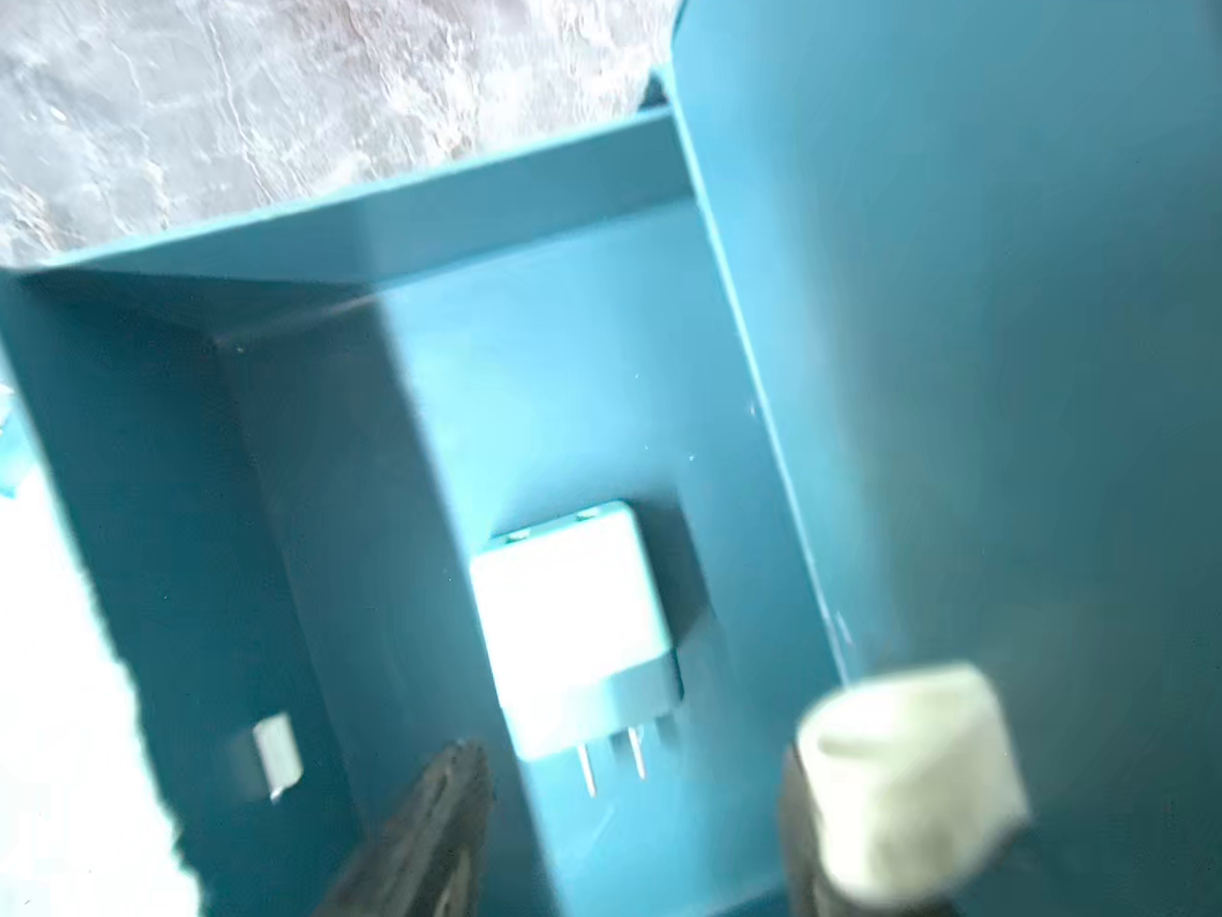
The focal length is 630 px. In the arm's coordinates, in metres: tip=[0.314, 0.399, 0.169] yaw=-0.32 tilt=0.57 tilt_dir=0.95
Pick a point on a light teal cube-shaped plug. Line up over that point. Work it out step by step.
Light teal cube-shaped plug: at (574, 620)
Going straight down, the gripper lands at: (596, 667)
Offset right in the picture ≈ -0.005 m
Offset up in the picture ≈ 0.010 m
Picture right, in the arm's axes = (cos(yaw), sin(yaw)) = (cos(-0.32), sin(-0.32)) = (0.949, -0.315)
Picture up, in the arm's axes = (-sin(yaw), cos(yaw)) = (0.315, 0.949)
Move = offset right * picture right + offset up * picture up = -0.005 * (0.949, -0.315) + 0.010 * (0.315, 0.949) = (-0.002, 0.011) m
Target = tip + move = (0.314, 0.399) + (-0.002, 0.011) = (0.312, 0.410) m
Distance to move = sqrt((-0.002)^2 + 0.011^2) = 0.011 m
Lined up before moving (within 0.02 m)? 0.011 < 0.02, so yes
